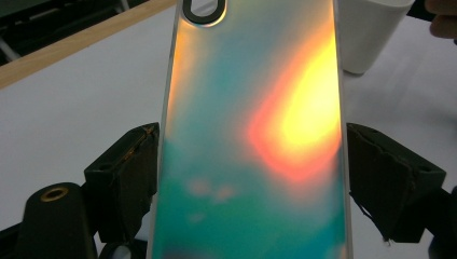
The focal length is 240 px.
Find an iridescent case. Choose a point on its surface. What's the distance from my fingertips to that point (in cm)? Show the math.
Where the fingertips would meet: pixel (248, 145), depth ~ 11.4 cm
Iridescent case: pixel (251, 200), depth ~ 9.0 cm
Ahead = object depth - fingertip depth = 9.0 - 11.4 = -2.4 cm
Right of the fingertips ~ -0.1 cm
Down from the fingertips ~ 2.0 cm
Straight-line distance = sqrt(ahead**2 + right**2 + down**2) = sqrt((-2.4)**2 + (-0.1)**2 + 2.0**2) = 3.1 cm
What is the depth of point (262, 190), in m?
0.090
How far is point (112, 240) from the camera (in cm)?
7.0
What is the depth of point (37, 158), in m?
0.241
